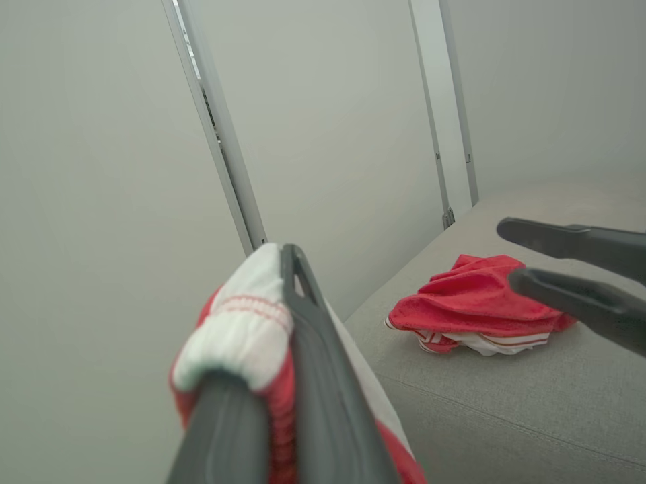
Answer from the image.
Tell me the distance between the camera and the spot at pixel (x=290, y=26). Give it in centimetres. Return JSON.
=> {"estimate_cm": 85.2}
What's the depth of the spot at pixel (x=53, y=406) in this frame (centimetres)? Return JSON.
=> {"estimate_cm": 48.7}
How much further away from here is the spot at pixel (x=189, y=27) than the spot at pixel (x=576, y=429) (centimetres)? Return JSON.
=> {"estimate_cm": 26.7}
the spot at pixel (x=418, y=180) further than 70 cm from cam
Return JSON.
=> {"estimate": true}
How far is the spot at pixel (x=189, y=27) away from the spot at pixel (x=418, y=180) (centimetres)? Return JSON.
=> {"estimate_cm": 106.3}
